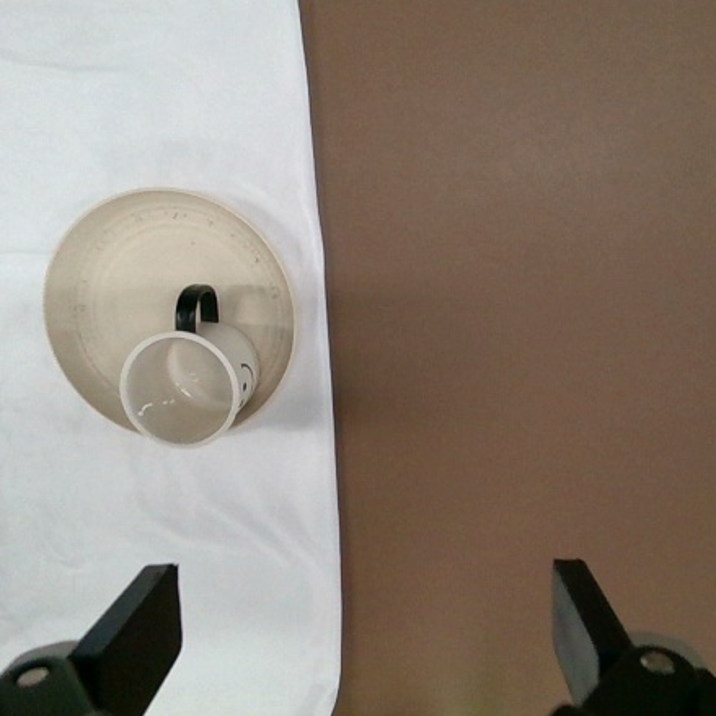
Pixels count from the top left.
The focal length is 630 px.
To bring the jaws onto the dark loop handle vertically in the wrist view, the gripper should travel 5.7 centimeters up.
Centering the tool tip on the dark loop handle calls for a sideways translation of 15.8 centimeters to the left.
